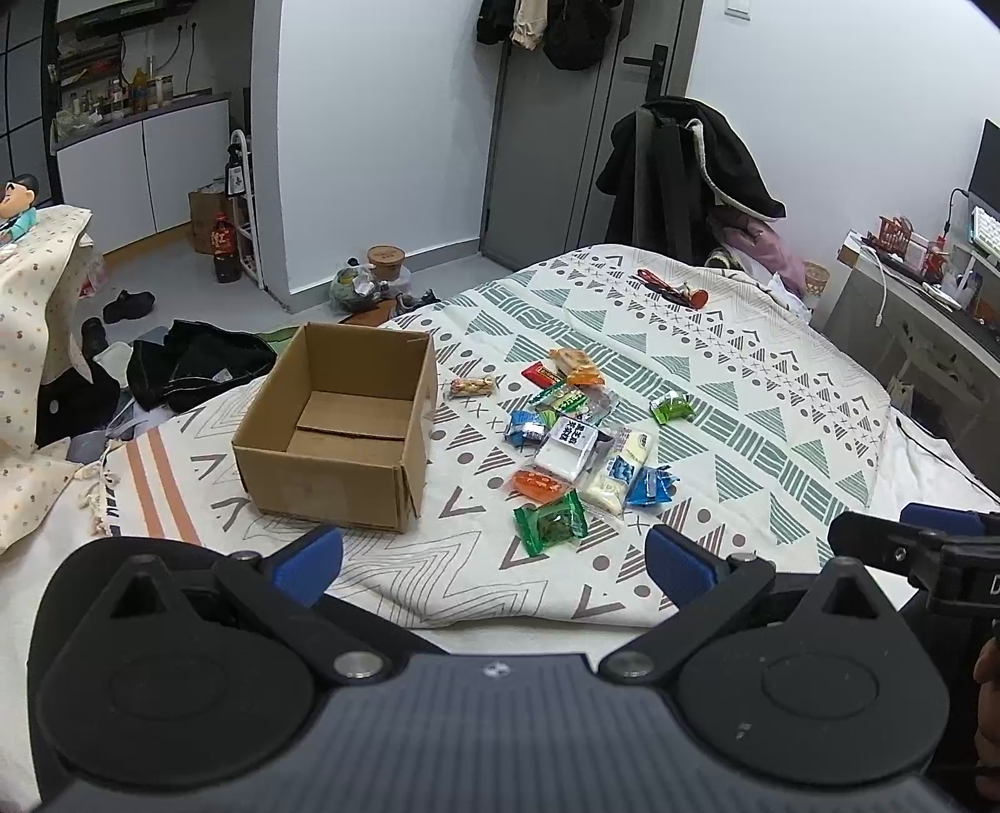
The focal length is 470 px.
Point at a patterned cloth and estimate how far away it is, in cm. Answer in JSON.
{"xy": [779, 447], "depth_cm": 52.9}
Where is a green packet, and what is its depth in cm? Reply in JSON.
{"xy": [560, 520], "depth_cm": 39.8}
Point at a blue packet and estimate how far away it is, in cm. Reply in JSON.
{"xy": [650, 489], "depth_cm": 43.2}
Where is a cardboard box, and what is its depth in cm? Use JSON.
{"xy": [331, 441], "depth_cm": 48.4}
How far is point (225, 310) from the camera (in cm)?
146.9
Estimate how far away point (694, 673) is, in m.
0.05
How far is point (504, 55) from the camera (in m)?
1.42
